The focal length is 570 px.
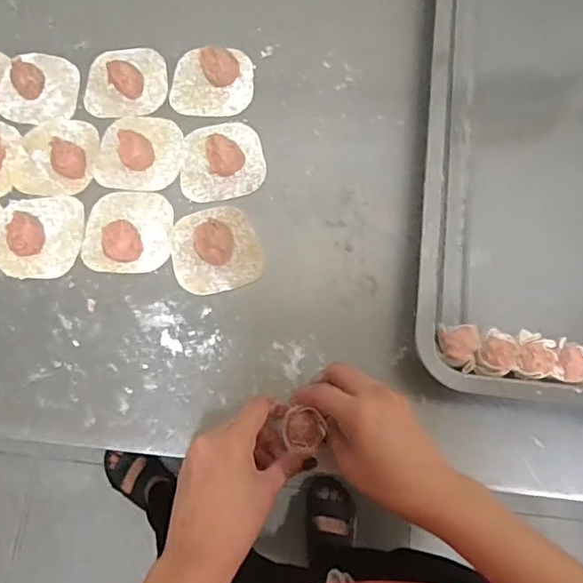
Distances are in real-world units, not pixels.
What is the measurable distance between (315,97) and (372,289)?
0.20 meters

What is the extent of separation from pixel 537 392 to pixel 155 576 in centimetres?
29.6

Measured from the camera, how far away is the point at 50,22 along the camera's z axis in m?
0.57

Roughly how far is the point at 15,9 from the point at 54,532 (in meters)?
1.00

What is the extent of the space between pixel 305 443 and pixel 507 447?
169mm

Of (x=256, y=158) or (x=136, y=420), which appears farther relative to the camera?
(x=256, y=158)

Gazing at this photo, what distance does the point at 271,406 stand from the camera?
423mm

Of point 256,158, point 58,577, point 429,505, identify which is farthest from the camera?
point 58,577

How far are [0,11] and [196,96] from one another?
0.747 ft

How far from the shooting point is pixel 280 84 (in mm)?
551

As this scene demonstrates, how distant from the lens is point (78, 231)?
1.667ft

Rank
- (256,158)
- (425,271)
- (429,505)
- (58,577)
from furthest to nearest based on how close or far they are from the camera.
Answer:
(58,577) > (256,158) > (425,271) > (429,505)

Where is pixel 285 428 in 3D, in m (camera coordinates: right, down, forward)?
(-0.004, 0.105, 0.436)

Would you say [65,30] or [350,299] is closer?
[350,299]

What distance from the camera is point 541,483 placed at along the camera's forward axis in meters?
0.46

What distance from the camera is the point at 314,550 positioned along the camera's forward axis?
1.09 m

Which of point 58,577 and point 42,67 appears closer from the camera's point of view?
point 42,67

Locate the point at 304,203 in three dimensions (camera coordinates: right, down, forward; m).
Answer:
(0.012, -0.081, 0.516)

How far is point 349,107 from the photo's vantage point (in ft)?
1.79

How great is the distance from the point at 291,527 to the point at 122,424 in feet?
2.58

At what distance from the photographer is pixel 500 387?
429 millimetres

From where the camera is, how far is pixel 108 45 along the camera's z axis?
1.861 ft

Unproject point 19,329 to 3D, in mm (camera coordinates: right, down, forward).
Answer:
(-233, 32, 482)
